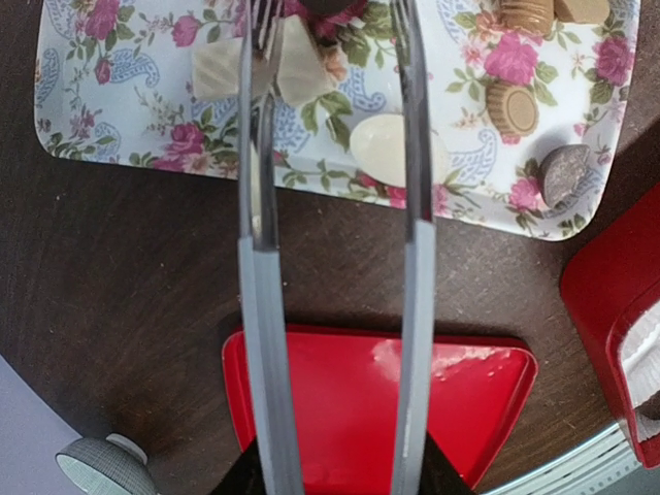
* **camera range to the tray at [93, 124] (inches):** 5.8
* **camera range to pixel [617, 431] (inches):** 8.3
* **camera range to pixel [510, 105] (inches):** 4.6
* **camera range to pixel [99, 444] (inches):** 9.1
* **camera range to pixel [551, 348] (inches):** 7.1
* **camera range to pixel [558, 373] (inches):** 7.4
